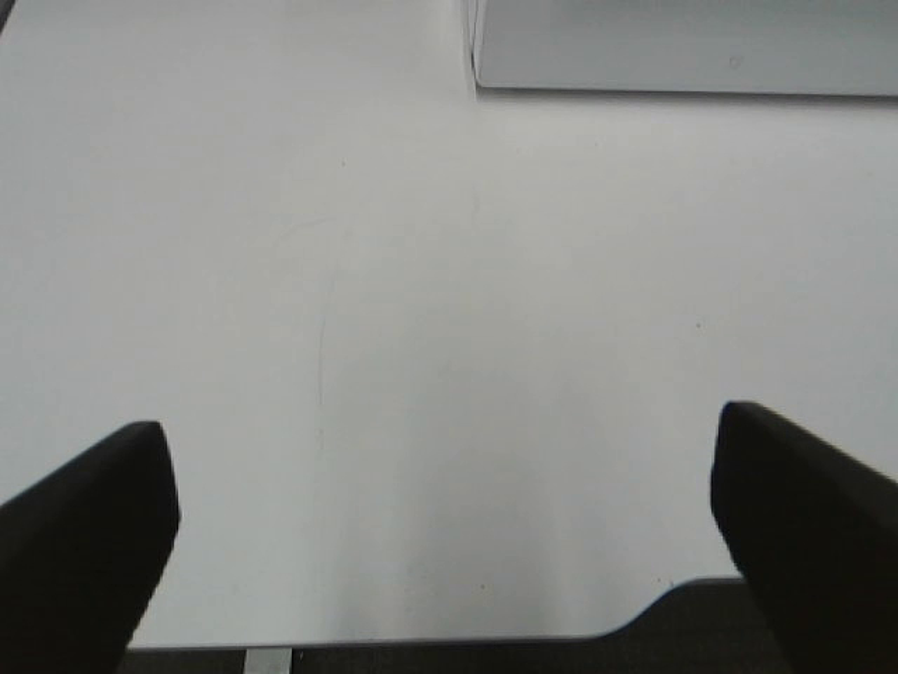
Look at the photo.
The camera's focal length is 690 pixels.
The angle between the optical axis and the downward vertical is 28 deg.
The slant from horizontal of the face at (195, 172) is 0 deg.
